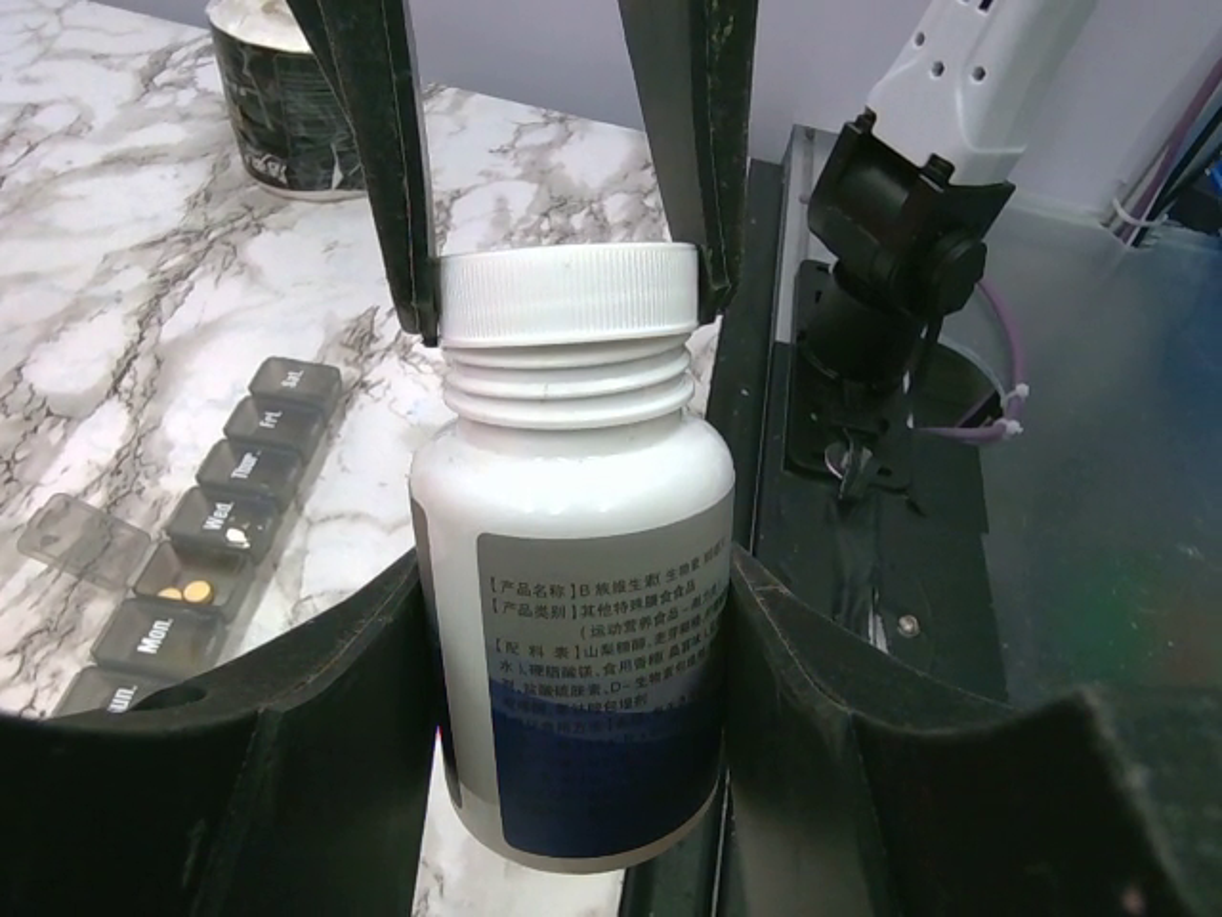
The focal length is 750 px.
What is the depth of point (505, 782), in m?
0.111
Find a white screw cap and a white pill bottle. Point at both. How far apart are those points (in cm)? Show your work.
White screw cap: pixel (554, 295), depth ≈ 9.0 cm
White pill bottle: pixel (575, 495), depth ≈ 9.6 cm
Difference across the image ≈ 2.4 cm
Depth difference = 9.6 − 9.0 = 0.6 cm
Total distance = √(difference across the image² + depth difference²) = √(2.4² + 0.6²) = 2.5 cm
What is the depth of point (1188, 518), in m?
0.429
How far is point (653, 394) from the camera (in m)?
0.100
